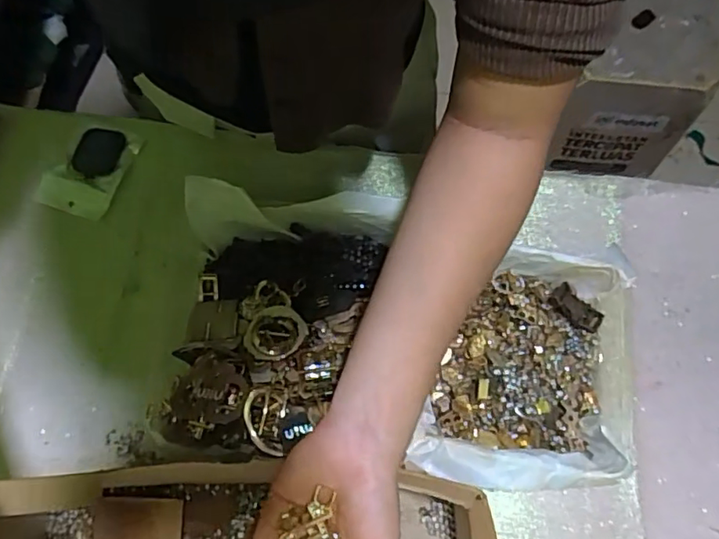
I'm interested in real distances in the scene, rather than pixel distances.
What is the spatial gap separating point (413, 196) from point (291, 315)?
166mm

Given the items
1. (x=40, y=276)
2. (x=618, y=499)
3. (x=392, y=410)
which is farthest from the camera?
(x=40, y=276)

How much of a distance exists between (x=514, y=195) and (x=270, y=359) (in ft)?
0.726

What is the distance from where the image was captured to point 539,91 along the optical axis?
0.963ft

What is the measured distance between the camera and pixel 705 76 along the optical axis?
0.971m

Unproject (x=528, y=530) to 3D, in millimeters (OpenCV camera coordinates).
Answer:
(134, 208, 450)

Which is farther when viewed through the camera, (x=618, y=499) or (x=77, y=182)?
(x=77, y=182)

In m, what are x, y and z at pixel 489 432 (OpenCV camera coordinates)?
(0.099, 0.123, 0.427)

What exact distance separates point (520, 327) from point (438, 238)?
0.533ft

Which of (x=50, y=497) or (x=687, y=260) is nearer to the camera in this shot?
(x=50, y=497)

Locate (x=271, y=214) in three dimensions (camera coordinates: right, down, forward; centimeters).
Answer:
(-7.1, -4.4, 45.3)

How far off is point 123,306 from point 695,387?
498 mm

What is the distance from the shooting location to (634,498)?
1.482ft

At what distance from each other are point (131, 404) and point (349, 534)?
0.788 feet

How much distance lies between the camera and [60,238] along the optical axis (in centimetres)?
50.6

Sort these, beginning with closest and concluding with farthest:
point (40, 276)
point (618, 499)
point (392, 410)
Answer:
point (392, 410) < point (618, 499) < point (40, 276)

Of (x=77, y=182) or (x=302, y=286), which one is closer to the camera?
(x=302, y=286)

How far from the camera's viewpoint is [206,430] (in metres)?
0.396

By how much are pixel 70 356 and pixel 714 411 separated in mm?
545

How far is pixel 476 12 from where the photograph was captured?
27.6 centimetres

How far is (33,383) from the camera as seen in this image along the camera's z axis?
467 mm

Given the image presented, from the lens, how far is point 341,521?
0.319 m

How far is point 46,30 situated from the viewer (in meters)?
1.087
